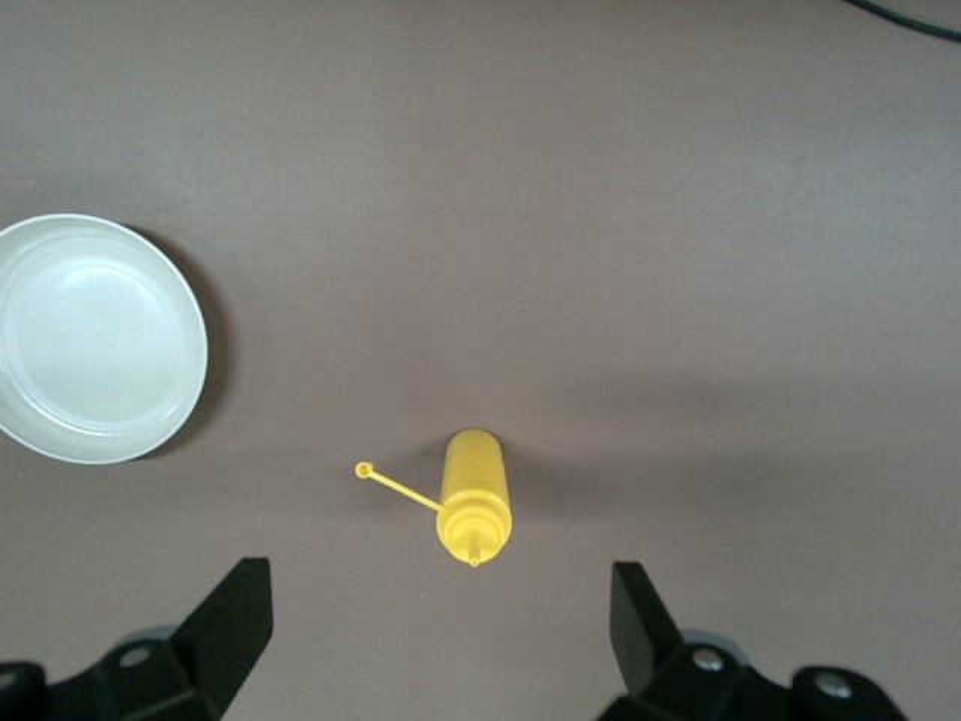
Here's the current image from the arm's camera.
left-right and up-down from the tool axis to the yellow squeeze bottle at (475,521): right by 0.7 centimeters, then down by 5.6 centimeters
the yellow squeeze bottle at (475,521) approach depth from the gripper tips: 17.9 centimeters
